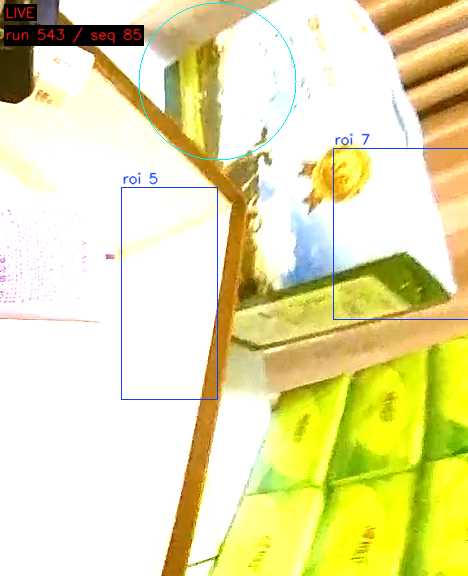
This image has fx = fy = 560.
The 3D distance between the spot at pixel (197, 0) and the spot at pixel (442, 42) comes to ninety-one centimetres.
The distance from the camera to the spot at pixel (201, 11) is fifty-three centimetres.
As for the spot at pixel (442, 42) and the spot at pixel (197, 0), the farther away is the spot at pixel (442, 42).
